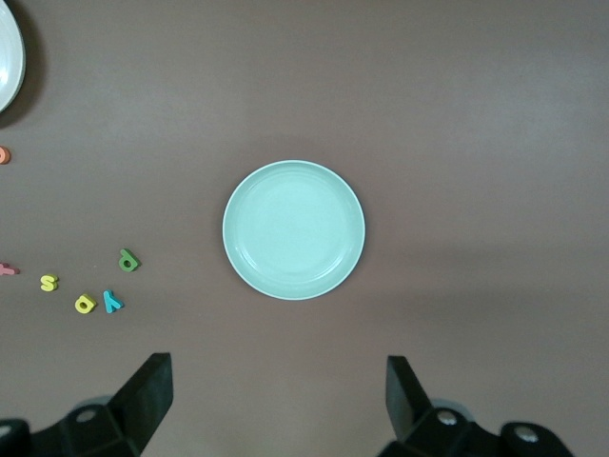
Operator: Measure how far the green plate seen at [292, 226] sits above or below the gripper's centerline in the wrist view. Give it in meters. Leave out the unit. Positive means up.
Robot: 0.023
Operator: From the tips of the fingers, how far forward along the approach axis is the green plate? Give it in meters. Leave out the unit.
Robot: 0.370
